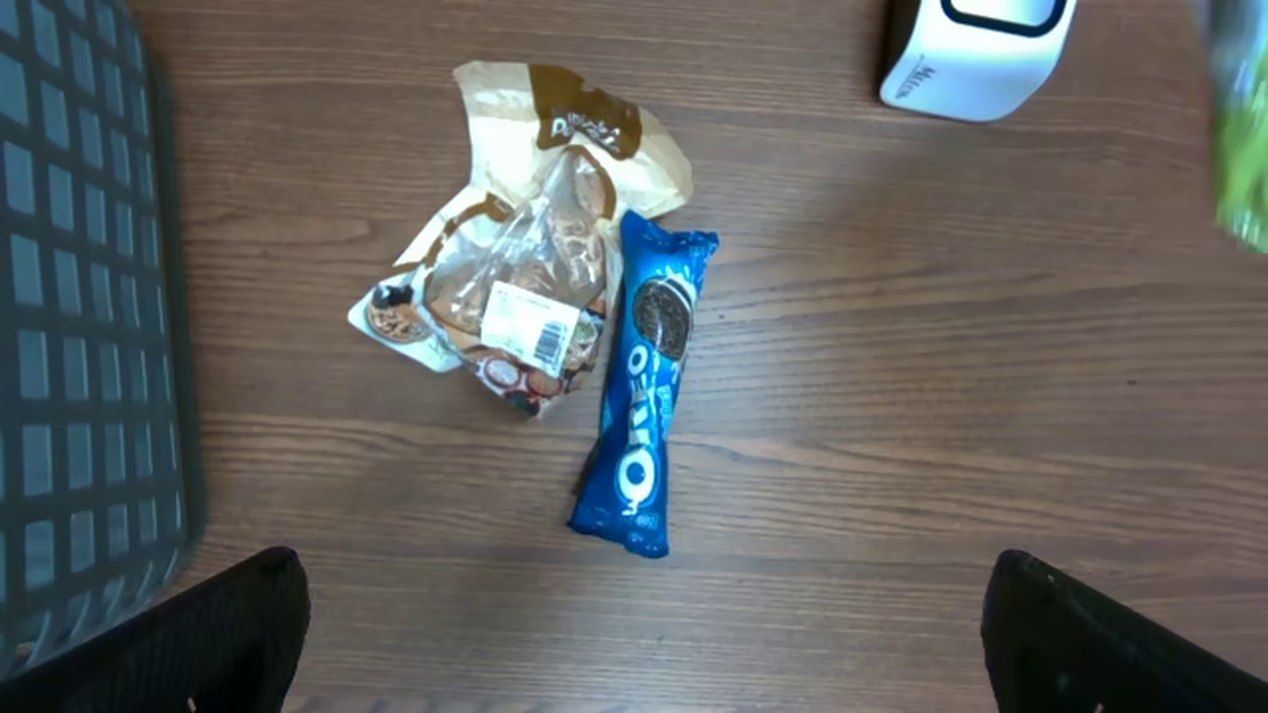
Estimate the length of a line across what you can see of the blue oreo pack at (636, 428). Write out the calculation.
True size ≈ 18.2 cm
Edges: (617, 542), (671, 232)
Size in pixels = √((671 − 617)² + (542 − 232)²) = 315 px
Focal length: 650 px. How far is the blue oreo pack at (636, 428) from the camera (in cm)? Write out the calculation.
Depth = focal length × true size / size in pixels = 650 × 18.2 / 315 = 37.6 cm
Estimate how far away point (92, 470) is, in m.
0.269
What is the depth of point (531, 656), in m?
0.387
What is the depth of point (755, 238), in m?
0.414
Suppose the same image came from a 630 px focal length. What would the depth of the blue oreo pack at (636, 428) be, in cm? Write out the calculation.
Depth = focal length × true size / size in pixels = 630 × 18.2 / 315 = 36.4 cm
